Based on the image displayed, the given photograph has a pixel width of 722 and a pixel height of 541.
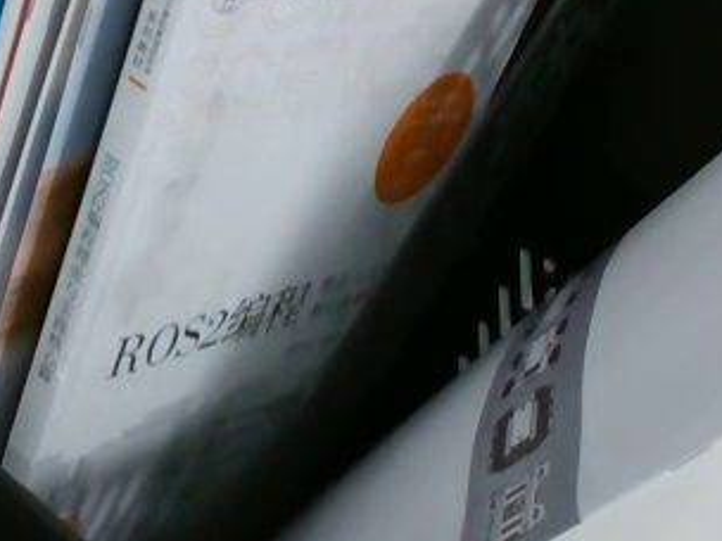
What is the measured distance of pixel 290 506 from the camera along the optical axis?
0.560 m

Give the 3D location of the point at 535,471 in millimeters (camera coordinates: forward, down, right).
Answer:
(407, 56, 49)

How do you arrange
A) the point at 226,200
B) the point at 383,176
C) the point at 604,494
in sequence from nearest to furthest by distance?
the point at 604,494 < the point at 226,200 < the point at 383,176

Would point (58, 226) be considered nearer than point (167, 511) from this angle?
Yes

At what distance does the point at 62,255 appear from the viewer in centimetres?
43.3

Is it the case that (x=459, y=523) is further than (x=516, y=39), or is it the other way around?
(x=516, y=39)

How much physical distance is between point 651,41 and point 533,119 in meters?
0.054

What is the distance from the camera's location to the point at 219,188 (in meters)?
0.433

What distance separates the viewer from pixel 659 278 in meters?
0.443

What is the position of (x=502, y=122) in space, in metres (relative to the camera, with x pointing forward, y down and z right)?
(0.516, -0.051, 0.048)

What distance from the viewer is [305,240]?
19.47 inches

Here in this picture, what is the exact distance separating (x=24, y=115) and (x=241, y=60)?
0.066 metres

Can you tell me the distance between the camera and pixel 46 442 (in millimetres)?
443

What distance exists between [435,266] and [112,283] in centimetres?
15.6

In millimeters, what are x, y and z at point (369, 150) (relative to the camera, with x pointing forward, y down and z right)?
(492, -40, 2)

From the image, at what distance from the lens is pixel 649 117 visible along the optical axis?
56.1cm

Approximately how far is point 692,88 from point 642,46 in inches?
0.94

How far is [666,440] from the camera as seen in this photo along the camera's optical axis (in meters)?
0.368

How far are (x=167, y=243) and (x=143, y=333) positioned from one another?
0.119 ft

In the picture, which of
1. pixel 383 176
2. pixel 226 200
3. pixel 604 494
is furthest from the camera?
pixel 383 176

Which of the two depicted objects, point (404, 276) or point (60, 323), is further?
point (404, 276)

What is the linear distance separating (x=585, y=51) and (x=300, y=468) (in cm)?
18.4

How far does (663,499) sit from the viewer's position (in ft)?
2.017
